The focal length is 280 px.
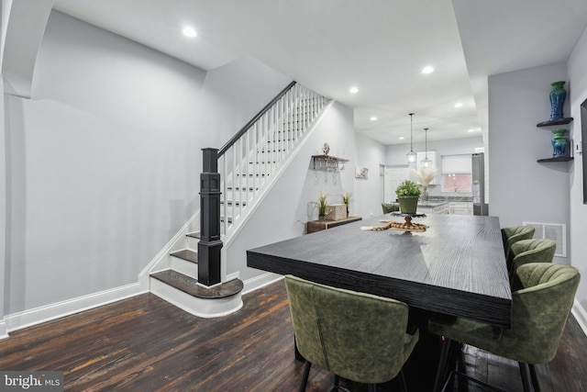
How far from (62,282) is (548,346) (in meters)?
3.55

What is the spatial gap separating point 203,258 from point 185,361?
107cm

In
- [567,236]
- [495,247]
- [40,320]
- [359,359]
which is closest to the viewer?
[359,359]

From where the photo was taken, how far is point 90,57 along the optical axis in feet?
9.25

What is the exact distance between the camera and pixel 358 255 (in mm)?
1405

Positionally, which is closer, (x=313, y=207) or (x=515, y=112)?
(x=515, y=112)

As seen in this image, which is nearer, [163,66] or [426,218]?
[426,218]

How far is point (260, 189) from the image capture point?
3.67m

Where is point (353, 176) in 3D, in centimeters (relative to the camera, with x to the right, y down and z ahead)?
(126, -40, 588)

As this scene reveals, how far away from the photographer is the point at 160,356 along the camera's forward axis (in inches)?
78.9

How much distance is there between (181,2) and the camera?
2443 mm

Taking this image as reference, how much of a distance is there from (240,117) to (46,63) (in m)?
2.35

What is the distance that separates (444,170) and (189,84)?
26.4ft

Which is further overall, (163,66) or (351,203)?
(351,203)

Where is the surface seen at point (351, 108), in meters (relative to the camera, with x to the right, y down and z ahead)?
(1.17, -1.75, 5.62)

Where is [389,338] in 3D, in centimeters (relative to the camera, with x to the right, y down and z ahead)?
(34, 51, 101)

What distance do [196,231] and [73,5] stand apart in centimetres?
263

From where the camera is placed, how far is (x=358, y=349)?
3.41 feet

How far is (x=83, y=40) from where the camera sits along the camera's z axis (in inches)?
109

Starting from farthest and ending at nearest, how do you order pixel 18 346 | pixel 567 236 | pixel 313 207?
1. pixel 313 207
2. pixel 567 236
3. pixel 18 346

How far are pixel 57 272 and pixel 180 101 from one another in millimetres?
2281

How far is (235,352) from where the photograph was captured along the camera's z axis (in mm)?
2043

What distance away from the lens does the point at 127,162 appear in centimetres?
311
